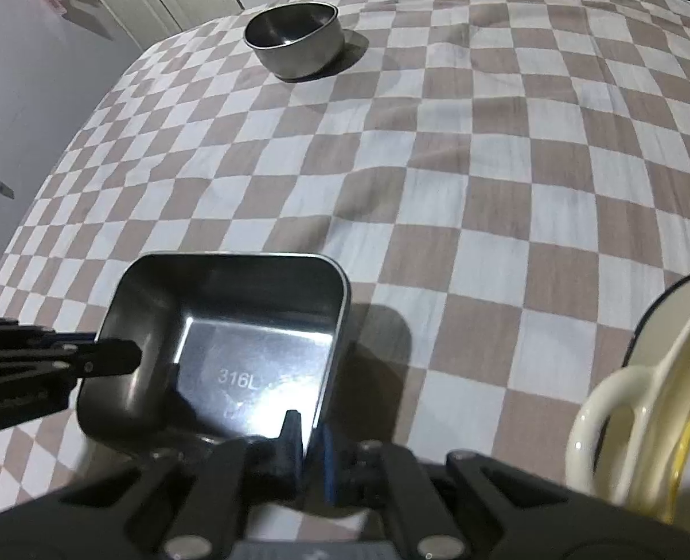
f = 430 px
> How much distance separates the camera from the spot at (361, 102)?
Approx. 31.1 cm.
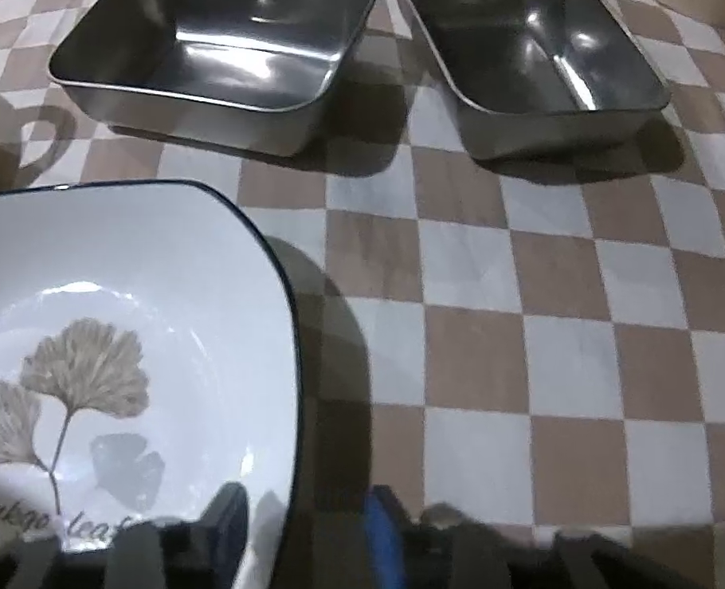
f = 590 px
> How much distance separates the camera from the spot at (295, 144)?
Approx. 24.0 cm.
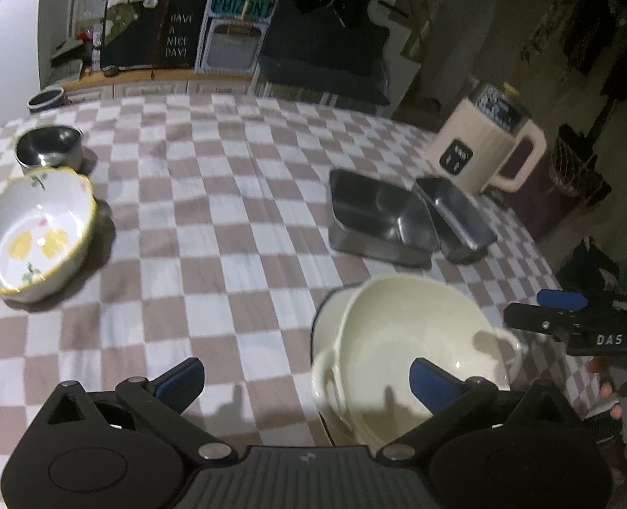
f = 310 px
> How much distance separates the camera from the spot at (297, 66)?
Approx. 162.9 cm.
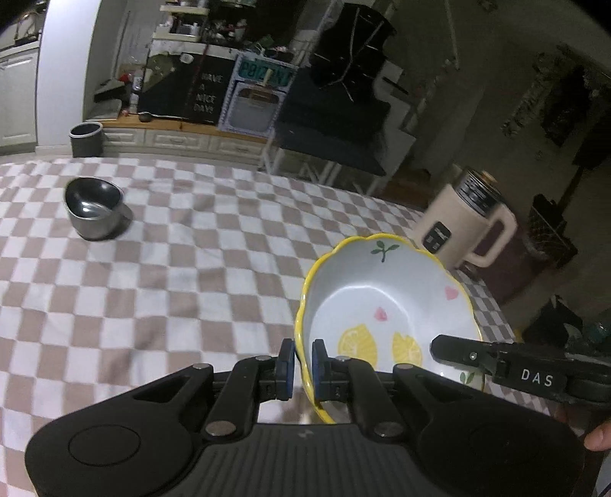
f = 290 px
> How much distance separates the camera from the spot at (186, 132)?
Approx. 165.4 cm.
